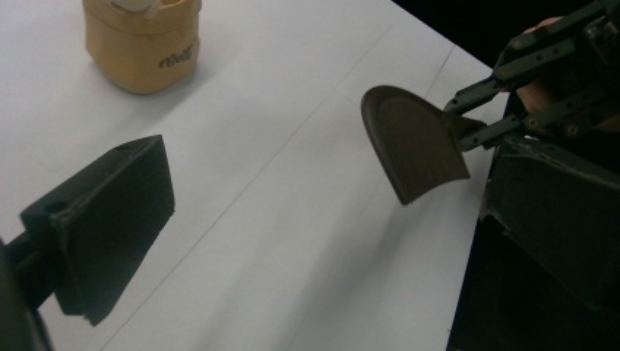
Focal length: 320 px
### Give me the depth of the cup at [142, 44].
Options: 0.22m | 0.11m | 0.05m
0.22m

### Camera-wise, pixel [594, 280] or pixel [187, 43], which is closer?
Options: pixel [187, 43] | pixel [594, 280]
pixel [594, 280]

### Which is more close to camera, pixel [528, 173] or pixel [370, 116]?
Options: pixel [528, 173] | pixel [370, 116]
pixel [528, 173]

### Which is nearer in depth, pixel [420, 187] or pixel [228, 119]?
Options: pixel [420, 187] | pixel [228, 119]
pixel [420, 187]

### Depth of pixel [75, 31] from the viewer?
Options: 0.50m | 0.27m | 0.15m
0.27m

